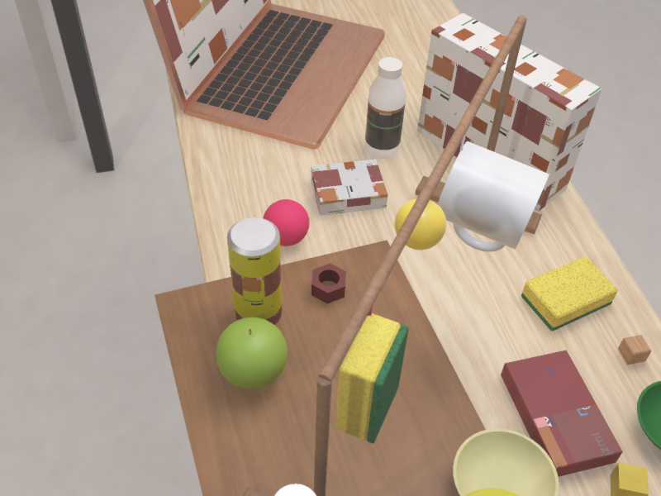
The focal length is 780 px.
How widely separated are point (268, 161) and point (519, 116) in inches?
13.19

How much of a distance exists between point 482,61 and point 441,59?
6.7cm

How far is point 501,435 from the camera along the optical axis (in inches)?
30.20

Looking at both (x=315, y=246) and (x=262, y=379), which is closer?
(x=262, y=379)

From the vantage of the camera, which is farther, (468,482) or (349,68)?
(349,68)

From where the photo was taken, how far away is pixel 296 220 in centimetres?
91.5

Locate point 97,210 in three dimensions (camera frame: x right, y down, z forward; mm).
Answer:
(-654, -105, 2179)

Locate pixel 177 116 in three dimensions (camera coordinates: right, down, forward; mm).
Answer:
(-219, -189, 1113)

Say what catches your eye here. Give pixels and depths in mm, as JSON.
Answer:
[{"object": "bottle", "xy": [386, 110], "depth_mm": 1004}, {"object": "can", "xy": [255, 269], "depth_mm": 781}, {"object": "mug", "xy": [490, 197], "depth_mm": 701}, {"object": "laptop", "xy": [261, 64], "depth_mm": 1180}]

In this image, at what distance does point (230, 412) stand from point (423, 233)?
0.30 metres

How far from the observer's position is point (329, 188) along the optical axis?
98.7 centimetres

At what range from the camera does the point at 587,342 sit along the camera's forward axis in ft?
2.85

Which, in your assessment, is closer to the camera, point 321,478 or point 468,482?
point 321,478

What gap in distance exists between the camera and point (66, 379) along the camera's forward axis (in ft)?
5.94

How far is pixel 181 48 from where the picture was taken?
1074 millimetres

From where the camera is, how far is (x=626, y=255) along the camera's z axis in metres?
2.12

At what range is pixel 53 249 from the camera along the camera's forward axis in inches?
81.81

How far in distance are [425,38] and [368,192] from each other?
1.320ft
